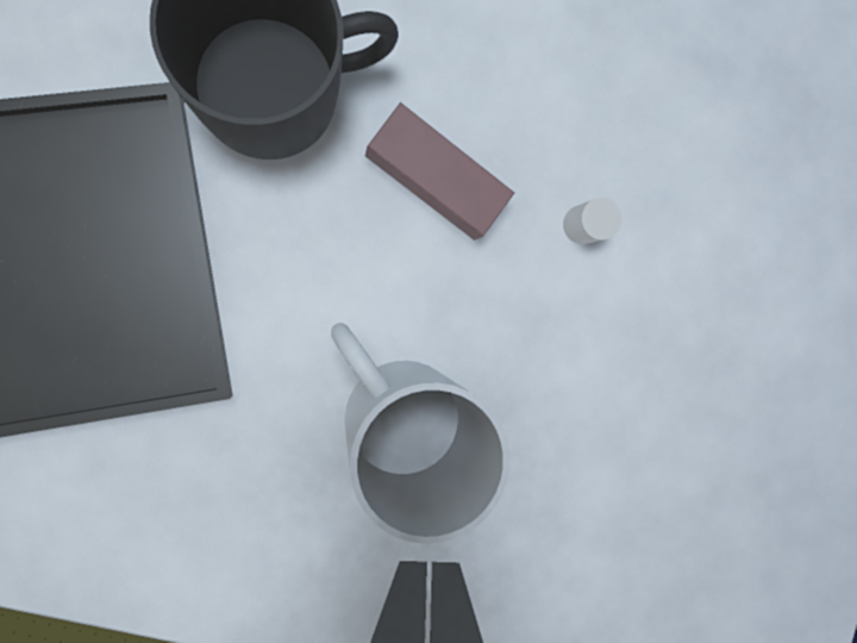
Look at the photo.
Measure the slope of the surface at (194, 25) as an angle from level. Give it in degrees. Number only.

88

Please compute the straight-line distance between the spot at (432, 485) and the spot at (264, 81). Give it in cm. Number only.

24

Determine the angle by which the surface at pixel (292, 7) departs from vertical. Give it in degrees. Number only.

2

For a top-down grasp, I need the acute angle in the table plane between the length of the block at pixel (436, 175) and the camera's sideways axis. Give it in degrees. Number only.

36

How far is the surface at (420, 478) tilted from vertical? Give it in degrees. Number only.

0

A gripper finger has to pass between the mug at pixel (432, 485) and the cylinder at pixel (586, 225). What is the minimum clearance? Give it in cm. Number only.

11

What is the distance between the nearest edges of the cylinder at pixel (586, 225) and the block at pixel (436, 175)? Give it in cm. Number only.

4

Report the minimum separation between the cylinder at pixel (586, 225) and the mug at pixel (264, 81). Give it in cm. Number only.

14

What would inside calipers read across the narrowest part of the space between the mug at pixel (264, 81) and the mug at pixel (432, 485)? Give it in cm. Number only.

10

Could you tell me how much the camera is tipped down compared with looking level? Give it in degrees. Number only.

81

